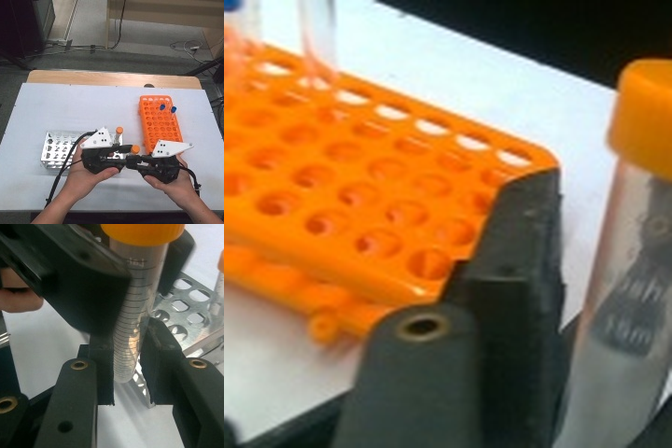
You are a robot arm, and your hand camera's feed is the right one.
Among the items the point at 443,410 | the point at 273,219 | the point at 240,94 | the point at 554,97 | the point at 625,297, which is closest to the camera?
the point at 443,410

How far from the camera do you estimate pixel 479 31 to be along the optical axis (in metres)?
1.203

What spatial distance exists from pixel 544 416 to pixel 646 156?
3.5cm

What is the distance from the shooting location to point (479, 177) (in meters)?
0.306

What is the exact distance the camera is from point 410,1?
4.176 ft

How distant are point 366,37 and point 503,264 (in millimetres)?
454

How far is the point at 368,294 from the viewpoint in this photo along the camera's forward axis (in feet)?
0.841

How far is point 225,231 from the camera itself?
0.899ft

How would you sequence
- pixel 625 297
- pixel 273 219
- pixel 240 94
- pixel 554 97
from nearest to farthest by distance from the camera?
1. pixel 625 297
2. pixel 273 219
3. pixel 240 94
4. pixel 554 97

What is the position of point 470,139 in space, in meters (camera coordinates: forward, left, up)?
(0.347, -0.013, 0.045)

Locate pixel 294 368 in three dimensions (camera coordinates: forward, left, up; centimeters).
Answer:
(27.8, 5.9, -5.8)

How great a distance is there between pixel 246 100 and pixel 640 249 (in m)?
0.285

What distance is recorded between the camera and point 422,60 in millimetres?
486

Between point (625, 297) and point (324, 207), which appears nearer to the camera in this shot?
point (625, 297)

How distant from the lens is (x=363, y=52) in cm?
48.6

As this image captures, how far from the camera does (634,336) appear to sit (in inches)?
3.62

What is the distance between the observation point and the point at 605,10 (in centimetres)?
103.1

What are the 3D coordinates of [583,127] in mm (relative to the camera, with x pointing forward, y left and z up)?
(439, -94, 67)

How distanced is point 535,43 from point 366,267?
0.964 metres

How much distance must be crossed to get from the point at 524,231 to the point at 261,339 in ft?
0.742

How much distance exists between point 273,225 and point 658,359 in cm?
20.1

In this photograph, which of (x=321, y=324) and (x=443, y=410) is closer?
(x=443, y=410)

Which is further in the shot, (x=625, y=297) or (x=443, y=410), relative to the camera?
(x=625, y=297)
